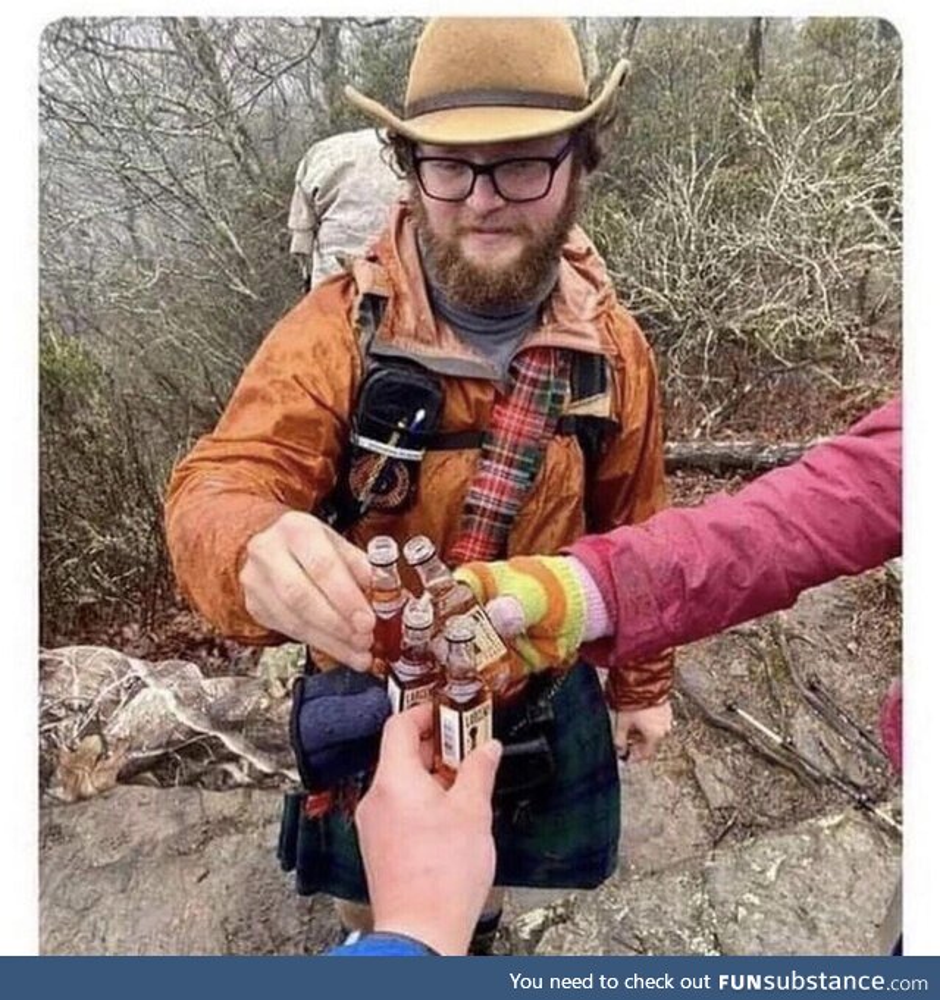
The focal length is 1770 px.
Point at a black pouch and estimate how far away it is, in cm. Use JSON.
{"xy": [385, 442], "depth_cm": 172.8}
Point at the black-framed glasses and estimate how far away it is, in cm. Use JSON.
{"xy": [498, 172], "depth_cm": 170.2}
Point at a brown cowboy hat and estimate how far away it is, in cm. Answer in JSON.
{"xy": [492, 82], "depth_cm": 168.5}
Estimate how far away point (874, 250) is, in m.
1.79
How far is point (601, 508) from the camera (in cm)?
180.5
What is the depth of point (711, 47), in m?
1.76
